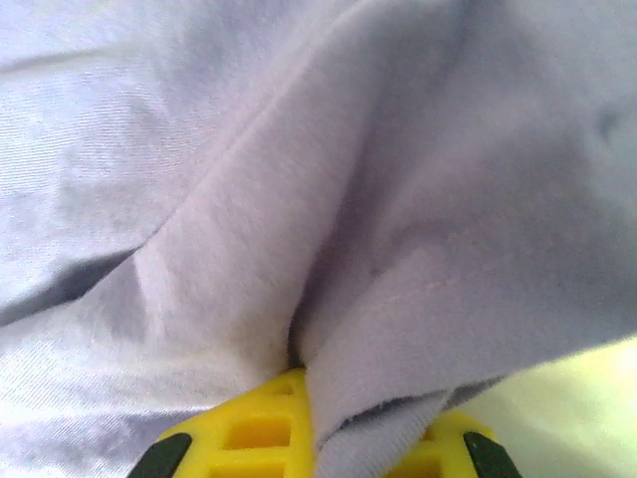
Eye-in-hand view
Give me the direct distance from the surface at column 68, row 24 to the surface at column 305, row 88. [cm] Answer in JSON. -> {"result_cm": 6.8}
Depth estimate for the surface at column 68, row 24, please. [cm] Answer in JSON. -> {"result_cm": 9.9}
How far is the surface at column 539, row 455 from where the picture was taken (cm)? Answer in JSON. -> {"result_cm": 11.1}
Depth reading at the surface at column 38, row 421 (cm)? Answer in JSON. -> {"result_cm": 10.2}
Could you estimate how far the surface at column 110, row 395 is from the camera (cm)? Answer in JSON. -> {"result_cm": 10.2}
